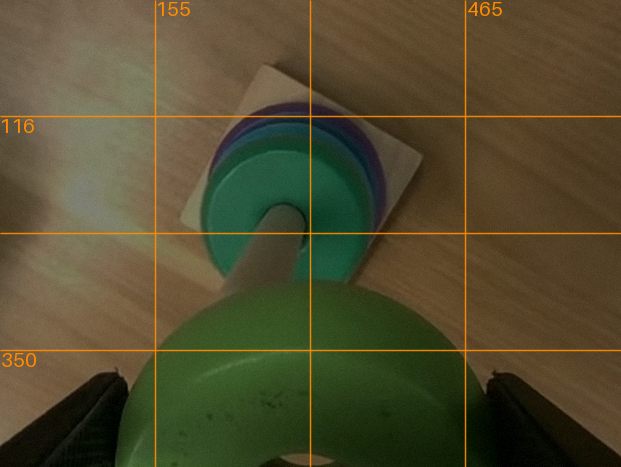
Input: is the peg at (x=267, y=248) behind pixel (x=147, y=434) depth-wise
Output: yes
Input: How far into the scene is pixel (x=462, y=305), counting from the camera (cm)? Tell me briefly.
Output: 31.0 cm from the camera.
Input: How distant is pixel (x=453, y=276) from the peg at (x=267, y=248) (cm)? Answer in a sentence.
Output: The distance is about 17.0 cm.
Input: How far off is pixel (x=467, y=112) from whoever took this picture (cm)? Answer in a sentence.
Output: That's 28.7 cm.
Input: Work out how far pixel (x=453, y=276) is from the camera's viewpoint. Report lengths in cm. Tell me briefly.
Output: Maybe 30.7 cm.
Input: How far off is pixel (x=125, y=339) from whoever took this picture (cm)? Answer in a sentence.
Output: It's roughly 32.3 cm from the lens.
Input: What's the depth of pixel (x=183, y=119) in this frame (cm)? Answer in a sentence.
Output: It's 29.4 cm away.
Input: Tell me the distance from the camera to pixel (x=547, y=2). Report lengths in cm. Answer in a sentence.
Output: I'd say 27.3 cm.
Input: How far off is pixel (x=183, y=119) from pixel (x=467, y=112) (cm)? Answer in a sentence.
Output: I'd say 13.6 cm.
